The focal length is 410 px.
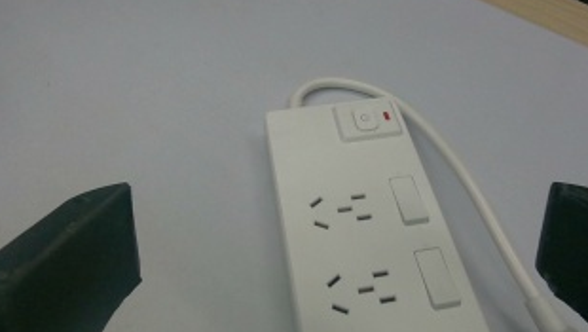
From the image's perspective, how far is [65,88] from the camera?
0.304 m

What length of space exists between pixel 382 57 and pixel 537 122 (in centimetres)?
12.0

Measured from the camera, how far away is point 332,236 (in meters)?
0.211

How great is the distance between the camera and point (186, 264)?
0.227 m

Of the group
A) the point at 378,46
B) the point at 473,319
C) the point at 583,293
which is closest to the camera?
the point at 583,293

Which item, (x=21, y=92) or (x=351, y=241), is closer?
(x=351, y=241)

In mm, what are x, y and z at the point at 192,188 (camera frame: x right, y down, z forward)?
(-62, 14, 255)

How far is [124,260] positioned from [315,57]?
0.863ft

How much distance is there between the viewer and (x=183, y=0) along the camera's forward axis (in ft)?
1.185

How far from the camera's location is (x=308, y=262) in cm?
20.3

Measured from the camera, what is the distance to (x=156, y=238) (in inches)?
9.29

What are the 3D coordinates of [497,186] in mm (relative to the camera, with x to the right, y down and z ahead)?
(127, 13, 256)

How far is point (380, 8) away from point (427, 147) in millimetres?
148

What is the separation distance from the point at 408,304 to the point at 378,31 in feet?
0.750

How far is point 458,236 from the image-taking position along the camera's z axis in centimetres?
23.7

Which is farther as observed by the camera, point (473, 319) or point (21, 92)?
point (21, 92)

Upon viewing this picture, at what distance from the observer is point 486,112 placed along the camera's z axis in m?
0.289

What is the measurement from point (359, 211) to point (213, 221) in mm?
86

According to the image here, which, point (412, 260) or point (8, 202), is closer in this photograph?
point (412, 260)

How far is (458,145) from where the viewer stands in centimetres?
27.4

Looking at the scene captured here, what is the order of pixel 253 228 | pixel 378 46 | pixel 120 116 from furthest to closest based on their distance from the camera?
pixel 378 46 → pixel 120 116 → pixel 253 228

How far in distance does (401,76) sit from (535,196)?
0.124m

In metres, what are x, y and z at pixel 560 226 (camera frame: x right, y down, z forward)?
(0.054, 0.012, 0.083)
